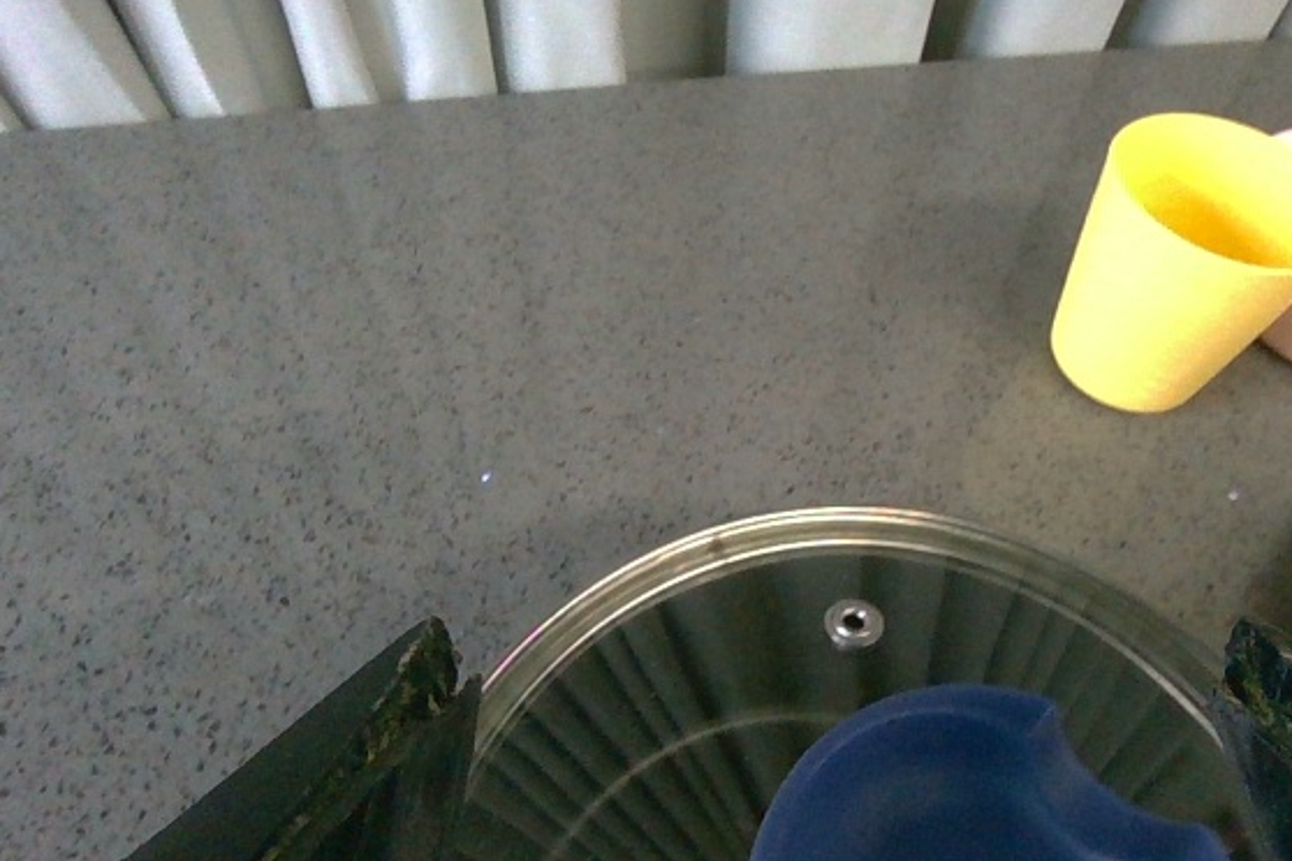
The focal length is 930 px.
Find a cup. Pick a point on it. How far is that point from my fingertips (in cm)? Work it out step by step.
Where the fingertips would meet: pixel (821, 631), depth ≈ 10.2 cm
Cup: pixel (1216, 221), depth ≈ 32.2 cm
Forward = object depth - fingertip depth = 32.2 - 10.2 = 22.0 cm
Right of the fingertips ≈ 15.8 cm
Down from the fingertips ≈ -9.7 cm
Distance = √(forward² + right² + down²) = √(22.0² + 15.8² + (-9.7)²) = 28.8 cm
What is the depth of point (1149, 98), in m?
0.476
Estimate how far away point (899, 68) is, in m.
0.471
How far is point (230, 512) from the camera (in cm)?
27.8
